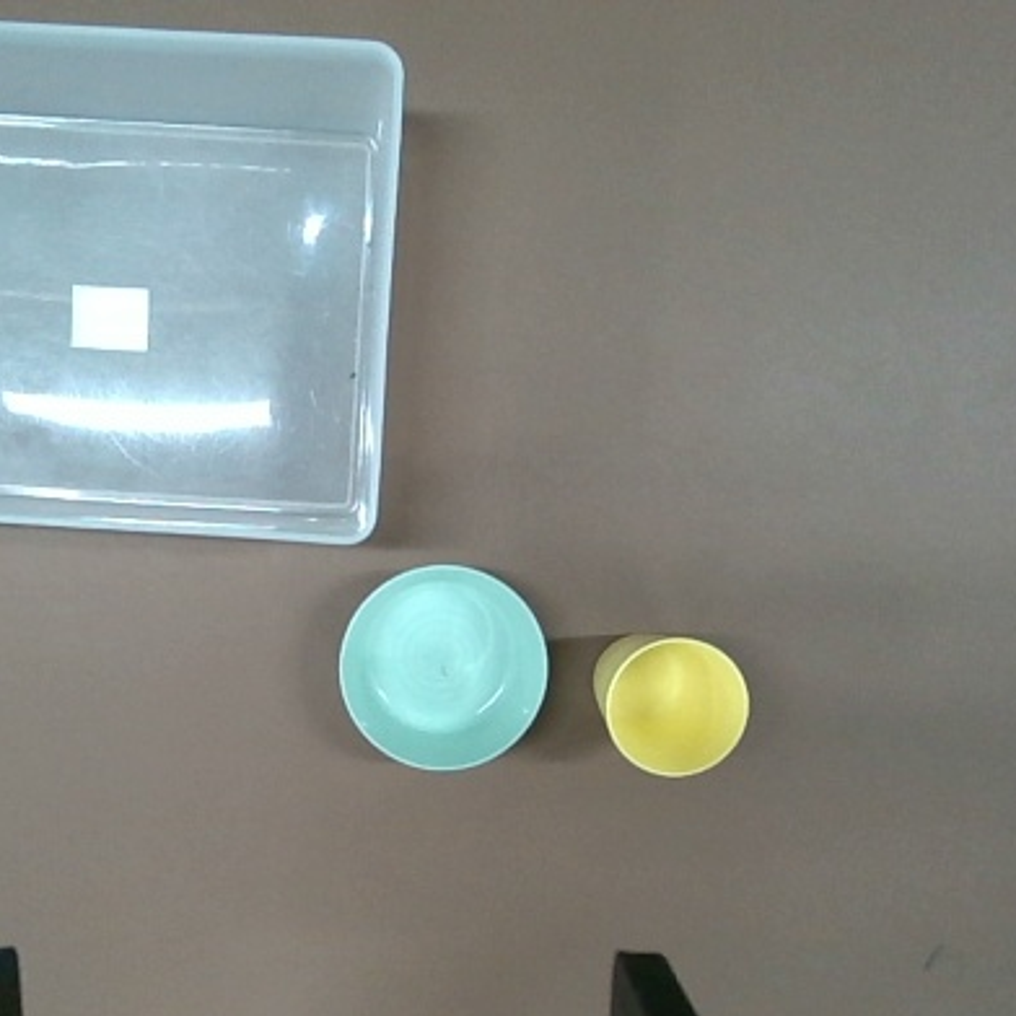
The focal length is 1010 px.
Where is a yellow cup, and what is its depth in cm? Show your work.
Position in the image: (672, 698)
Edge pixels: (671, 638), (671, 776)
Size in pixels = 776 - 638 = 138 px
Real size ≈ 8.1 cm
Distance from the camera = focal length × real size / size in pixels = 1010 × 8.1 / 138 = 59.3 cm
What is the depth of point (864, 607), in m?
0.612
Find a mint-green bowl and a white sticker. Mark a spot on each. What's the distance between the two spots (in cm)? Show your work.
Mint-green bowl: at (441, 646), depth ≈ 61.6 cm
White sticker: at (107, 317), depth ≈ 58.7 cm
Gap in the image plane ≈ 27.6 cm
Depth gap = 61.6 - 58.7 = 2.9 cm
Distance = √(gap in the image plane² + depth gap²) = √(27.6² + 2.9²) = 27.8 cm
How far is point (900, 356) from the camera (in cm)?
59.0
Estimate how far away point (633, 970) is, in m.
0.142
